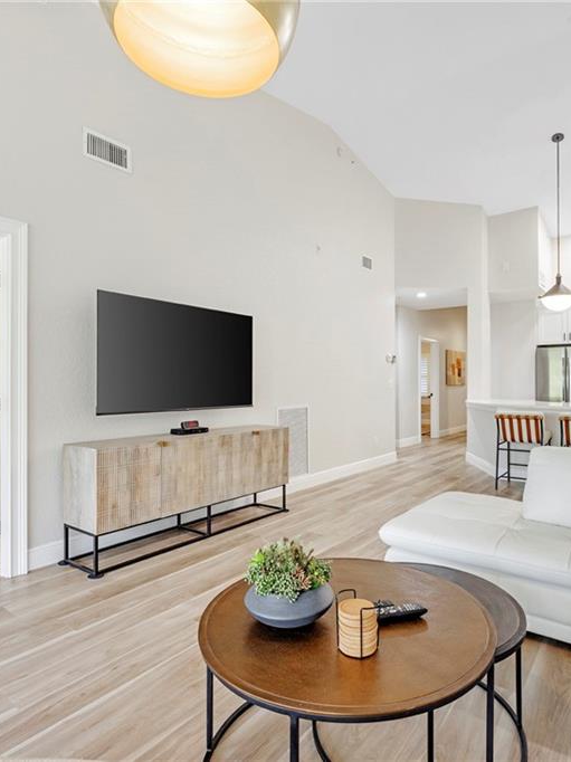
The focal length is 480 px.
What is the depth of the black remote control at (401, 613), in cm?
147.4
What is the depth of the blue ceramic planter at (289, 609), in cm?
137.1
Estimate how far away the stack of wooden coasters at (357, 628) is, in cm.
128.5
